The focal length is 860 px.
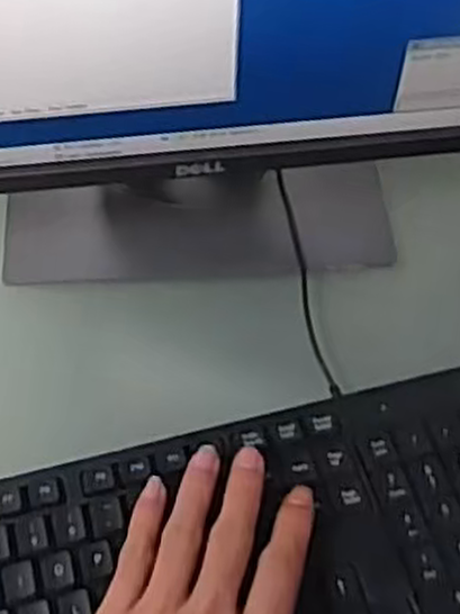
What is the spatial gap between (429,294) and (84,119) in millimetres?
235

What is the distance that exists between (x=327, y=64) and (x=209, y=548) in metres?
0.241

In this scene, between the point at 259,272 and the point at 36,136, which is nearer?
the point at 36,136

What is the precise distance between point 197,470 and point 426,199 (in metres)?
0.244

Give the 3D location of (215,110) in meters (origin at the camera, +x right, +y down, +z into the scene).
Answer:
(-0.008, -0.105, 0.451)

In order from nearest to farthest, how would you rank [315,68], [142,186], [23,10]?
[23,10]
[315,68]
[142,186]

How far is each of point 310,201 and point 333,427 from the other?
15.9cm

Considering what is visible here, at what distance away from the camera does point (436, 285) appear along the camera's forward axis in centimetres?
54.0

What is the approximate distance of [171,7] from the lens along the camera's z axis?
39.3 centimetres

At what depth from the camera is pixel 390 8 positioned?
1.346ft

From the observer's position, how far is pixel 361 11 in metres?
0.412

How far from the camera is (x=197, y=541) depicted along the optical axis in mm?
405

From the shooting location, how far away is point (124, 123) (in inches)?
17.65

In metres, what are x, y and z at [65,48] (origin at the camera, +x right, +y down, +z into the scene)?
(-0.080, -0.126, 0.403)

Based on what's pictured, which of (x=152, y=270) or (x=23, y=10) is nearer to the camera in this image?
(x=23, y=10)

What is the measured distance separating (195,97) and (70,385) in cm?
24.8

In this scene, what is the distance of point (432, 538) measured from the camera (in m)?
0.444

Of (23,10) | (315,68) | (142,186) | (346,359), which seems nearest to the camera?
(23,10)

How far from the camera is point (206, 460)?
0.440 meters

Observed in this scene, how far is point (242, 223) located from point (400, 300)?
108 mm

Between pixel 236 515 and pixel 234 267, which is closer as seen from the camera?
pixel 236 515

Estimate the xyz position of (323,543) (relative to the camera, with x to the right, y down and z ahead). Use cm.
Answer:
(4.3, 11.2, 43.9)

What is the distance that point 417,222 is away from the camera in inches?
21.99
